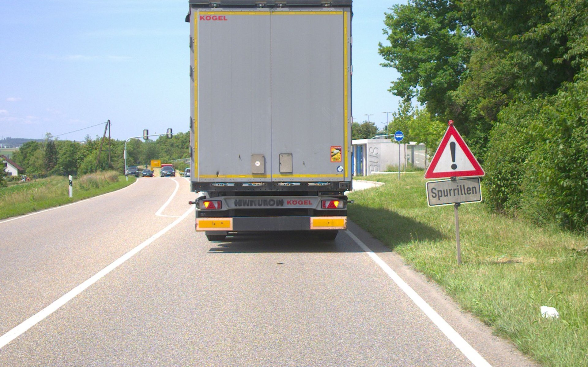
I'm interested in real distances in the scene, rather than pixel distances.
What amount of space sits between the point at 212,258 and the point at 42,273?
107 inches

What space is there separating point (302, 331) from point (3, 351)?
8.27 ft

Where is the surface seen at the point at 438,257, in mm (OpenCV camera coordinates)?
(2060, 1094, 14812)

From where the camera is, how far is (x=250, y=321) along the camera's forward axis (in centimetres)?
960

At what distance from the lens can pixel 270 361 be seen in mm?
7818

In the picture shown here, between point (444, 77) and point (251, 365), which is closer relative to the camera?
point (251, 365)

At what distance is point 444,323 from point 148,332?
2697mm

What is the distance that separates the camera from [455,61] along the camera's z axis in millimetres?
46899

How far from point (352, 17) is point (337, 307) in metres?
6.25

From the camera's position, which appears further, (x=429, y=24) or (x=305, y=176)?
(x=429, y=24)

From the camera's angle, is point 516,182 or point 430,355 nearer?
point 430,355

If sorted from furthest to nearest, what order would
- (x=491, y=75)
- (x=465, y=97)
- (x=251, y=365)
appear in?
(x=465, y=97), (x=491, y=75), (x=251, y=365)

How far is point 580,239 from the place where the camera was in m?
16.6

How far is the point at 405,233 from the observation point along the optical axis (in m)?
19.1

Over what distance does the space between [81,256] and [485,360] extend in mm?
9709

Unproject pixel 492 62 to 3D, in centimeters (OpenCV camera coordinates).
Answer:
(712, -414, 3716)

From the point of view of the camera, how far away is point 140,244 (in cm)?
1813

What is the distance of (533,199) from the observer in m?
20.7

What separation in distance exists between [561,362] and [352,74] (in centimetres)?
875

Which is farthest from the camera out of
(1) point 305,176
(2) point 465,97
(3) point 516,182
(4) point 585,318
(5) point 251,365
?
(2) point 465,97

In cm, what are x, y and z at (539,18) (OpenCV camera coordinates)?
(595, -386, 2522)

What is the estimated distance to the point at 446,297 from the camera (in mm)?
11338

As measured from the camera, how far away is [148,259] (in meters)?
15.6
